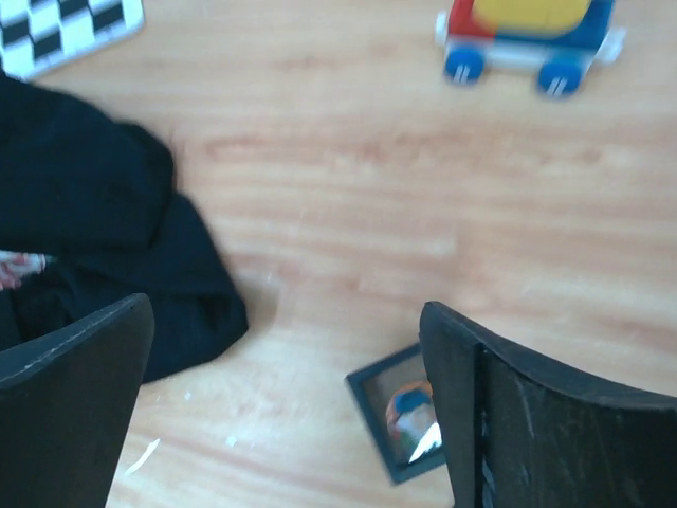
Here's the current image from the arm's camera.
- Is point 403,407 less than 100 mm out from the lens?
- no
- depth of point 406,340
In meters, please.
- around 0.309 m
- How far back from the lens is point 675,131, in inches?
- around 12.2 in
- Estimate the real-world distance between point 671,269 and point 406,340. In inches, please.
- around 6.5 in
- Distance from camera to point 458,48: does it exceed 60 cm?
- no
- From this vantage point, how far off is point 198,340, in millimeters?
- around 304 mm
